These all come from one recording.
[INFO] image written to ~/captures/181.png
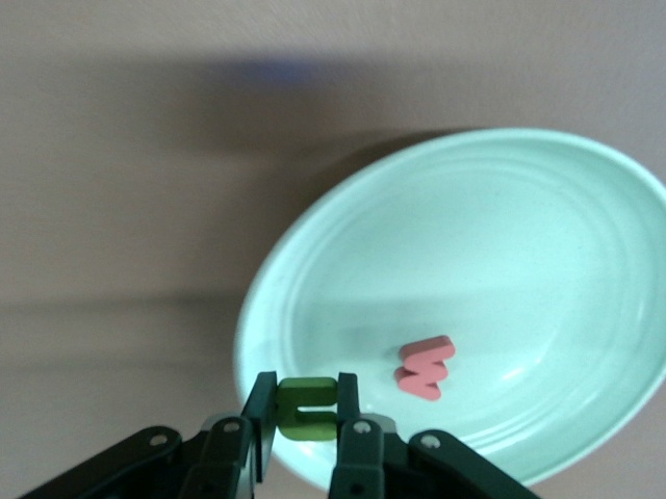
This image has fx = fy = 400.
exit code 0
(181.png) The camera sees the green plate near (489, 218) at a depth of 166mm.
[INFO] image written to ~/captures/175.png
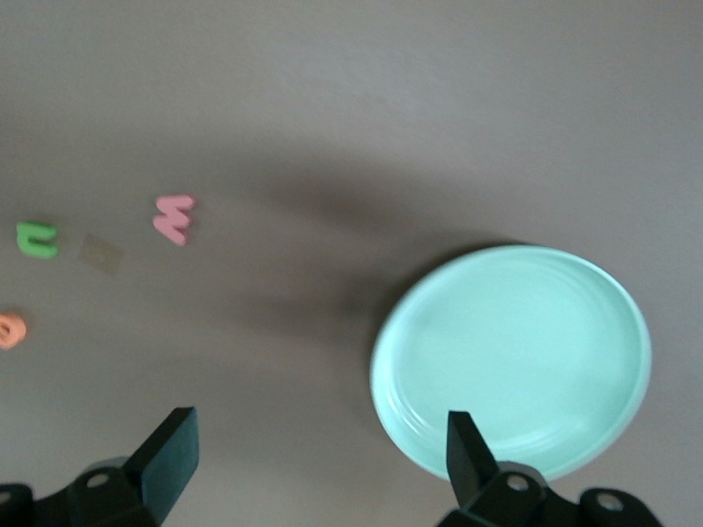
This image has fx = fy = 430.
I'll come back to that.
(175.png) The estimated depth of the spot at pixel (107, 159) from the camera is 294mm.
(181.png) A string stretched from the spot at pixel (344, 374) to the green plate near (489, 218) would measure 86mm.
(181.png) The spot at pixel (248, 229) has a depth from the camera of 166mm.
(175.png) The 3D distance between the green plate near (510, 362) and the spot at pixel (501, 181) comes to 138mm.
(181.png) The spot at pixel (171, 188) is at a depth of 157mm.
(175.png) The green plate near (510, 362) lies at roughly 325mm from the camera.
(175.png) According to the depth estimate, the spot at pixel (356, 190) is 296mm from the camera.
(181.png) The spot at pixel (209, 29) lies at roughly 136mm from the camera.
